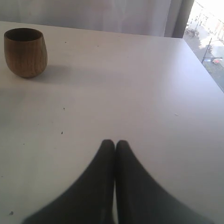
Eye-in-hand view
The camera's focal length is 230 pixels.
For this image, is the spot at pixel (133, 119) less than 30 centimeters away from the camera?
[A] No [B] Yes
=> A
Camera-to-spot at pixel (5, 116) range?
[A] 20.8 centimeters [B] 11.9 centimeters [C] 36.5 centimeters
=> C
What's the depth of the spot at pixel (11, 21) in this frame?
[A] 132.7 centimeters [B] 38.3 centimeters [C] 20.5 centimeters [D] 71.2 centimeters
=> D
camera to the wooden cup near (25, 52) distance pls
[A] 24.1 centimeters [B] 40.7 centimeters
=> B
